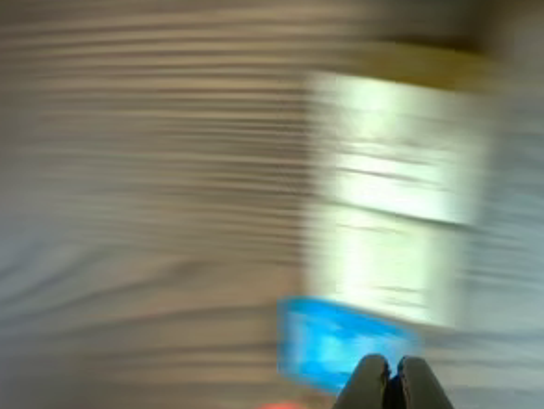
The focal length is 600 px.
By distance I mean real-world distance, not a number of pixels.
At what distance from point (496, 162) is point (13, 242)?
0.187m

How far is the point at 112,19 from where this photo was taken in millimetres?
178

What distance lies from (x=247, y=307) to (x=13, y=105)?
10.1 centimetres

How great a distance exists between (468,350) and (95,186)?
0.433 feet

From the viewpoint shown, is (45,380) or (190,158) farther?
(45,380)

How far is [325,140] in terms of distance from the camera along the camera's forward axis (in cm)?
16.3

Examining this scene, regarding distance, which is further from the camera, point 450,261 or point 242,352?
point 242,352

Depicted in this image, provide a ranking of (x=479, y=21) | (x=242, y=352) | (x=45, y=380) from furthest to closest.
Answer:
1. (x=45, y=380)
2. (x=242, y=352)
3. (x=479, y=21)

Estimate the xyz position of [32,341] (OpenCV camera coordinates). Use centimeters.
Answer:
(-9.7, 5.7, 27.8)

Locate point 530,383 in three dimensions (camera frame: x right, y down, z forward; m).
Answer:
(0.076, 0.053, 0.169)

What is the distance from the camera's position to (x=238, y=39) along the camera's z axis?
161 mm

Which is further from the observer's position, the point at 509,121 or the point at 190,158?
the point at 190,158

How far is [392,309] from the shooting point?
0.178 meters

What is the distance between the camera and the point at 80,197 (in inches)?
8.68

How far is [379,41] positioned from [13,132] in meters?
0.136

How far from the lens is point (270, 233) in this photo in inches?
7.42

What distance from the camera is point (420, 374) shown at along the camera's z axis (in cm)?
8.2

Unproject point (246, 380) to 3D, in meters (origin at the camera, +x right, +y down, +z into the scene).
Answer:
(-0.008, 0.063, 0.227)

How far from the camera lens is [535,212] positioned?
0.143 metres

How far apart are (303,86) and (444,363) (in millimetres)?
94

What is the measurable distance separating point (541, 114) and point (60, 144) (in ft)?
0.502

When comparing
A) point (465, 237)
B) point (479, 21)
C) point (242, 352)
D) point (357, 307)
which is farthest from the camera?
point (242, 352)

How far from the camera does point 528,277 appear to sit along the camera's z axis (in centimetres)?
15.3
